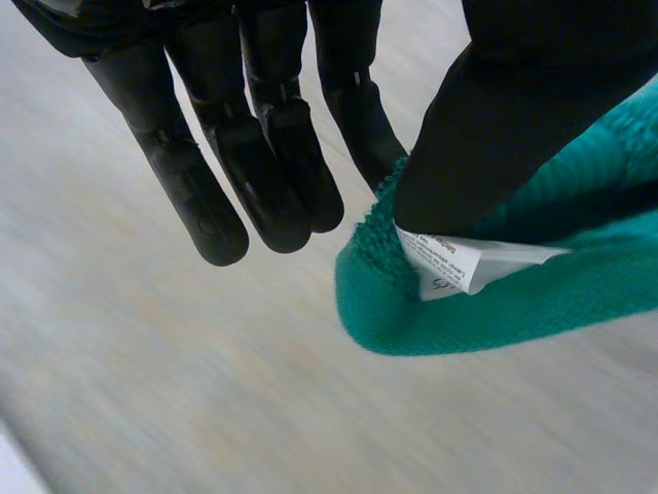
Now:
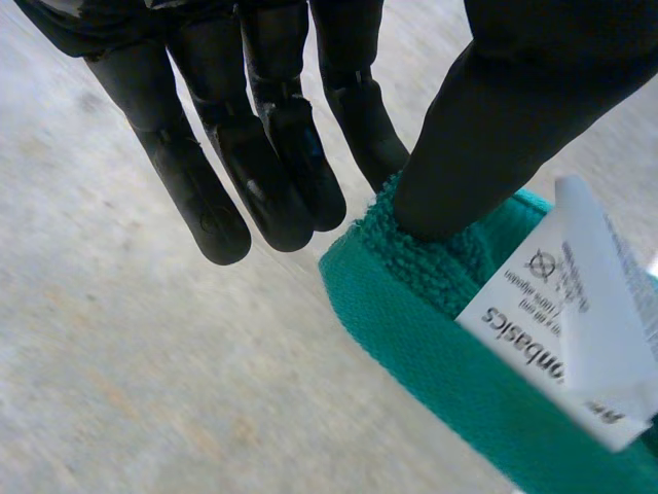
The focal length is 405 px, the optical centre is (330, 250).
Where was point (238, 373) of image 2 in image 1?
[279, 274]
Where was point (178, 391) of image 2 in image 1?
[207, 295]
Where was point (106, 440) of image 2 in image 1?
[126, 349]
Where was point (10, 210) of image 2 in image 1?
[27, 97]
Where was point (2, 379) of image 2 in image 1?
[17, 277]
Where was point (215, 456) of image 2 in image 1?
[252, 372]
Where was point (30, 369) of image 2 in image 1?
[45, 267]
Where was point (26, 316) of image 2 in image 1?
[41, 210]
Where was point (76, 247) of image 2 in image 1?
[95, 134]
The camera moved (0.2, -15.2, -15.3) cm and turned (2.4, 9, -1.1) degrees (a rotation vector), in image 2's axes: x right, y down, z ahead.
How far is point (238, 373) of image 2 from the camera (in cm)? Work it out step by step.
In image 1: (279, 274)
Lens distortion: small
With the camera's turn undone = (279, 274) rotated by (-2.4, -9, 1.1) degrees = (212, 291)
Shift in y = 291 - 373 = -82 px
Pixels from centre = 291 - 250 = 41 px
Depth = (focal length * move down - pixels from centre * move ahead) / shift = (405 * (-15.2) - 41 * (-15.3)) / (-82) = (-6156 - (-627.3)) / (-82) = -5528.7 / (-82) = 67.4 cm
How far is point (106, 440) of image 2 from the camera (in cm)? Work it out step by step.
In image 1: (126, 349)
Lens distortion: small
With the camera's turn undone = (126, 349) rotated by (-2.4, -9, 1.1) degrees = (33, 373)
Shift in x = 33 - 106 = -73 px
Pixels from centre = 33 - 330 = -297 px
Depth = (focal length * move right - pixels from centre * move ahead) / shift = (405 * 0.2 - (-297) * (-15.3)) / (-73) = (81 - 4544.1) / (-73) = -4463.1 / (-73) = 61.1 cm
